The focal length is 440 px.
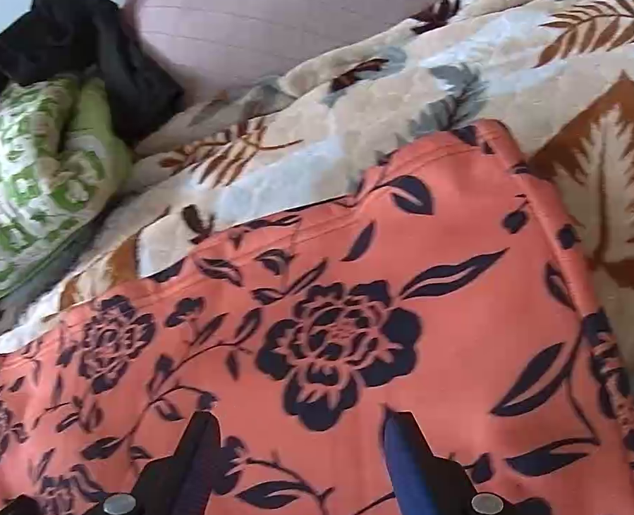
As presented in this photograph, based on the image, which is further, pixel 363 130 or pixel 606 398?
pixel 363 130

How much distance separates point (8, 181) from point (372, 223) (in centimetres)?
38.1

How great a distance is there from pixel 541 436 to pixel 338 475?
76mm

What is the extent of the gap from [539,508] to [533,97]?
251 mm

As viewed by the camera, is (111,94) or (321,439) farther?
(111,94)

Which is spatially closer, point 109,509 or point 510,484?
point 109,509

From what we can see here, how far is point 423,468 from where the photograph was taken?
0.282 ft

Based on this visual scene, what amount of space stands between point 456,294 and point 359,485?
0.271 feet

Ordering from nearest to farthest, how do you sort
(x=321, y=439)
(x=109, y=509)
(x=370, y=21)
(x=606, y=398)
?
(x=109, y=509), (x=606, y=398), (x=321, y=439), (x=370, y=21)

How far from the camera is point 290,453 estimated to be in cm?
16.3

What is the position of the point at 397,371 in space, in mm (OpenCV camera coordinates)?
(32, 44, 162)

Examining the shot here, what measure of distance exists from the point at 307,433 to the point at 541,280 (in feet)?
0.357

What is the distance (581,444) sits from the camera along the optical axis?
0.101 meters

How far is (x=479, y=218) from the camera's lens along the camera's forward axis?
181 millimetres

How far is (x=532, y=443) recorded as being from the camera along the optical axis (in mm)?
111

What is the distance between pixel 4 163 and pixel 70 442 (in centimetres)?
31.8

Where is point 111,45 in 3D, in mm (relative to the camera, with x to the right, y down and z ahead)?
(-238, -259, 428)

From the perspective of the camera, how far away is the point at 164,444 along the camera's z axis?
0.197 m

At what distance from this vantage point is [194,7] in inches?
15.79

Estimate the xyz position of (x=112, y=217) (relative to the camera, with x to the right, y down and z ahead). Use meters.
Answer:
(-0.229, -0.050, 0.451)

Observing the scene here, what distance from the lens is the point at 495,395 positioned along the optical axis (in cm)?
13.1

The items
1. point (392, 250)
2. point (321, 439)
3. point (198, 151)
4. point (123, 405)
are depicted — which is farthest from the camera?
point (198, 151)

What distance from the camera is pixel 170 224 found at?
0.338 m
